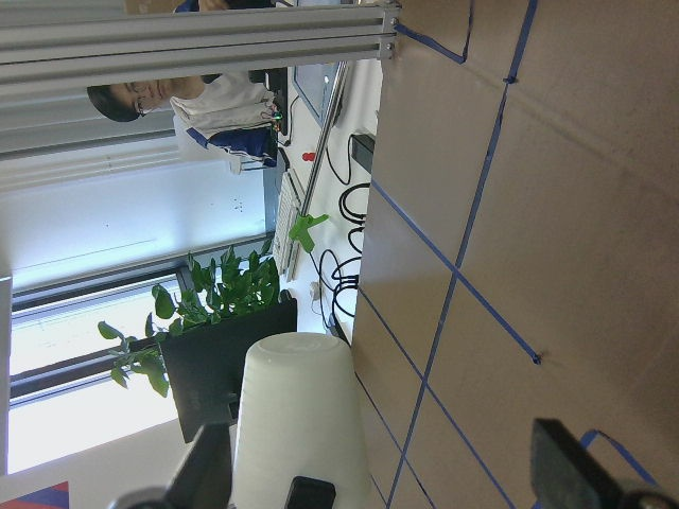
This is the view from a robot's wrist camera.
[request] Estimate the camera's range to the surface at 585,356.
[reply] 48.1 cm
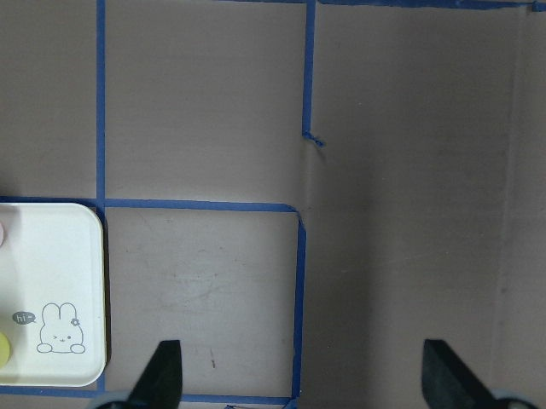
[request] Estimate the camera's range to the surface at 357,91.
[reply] 45.8 cm
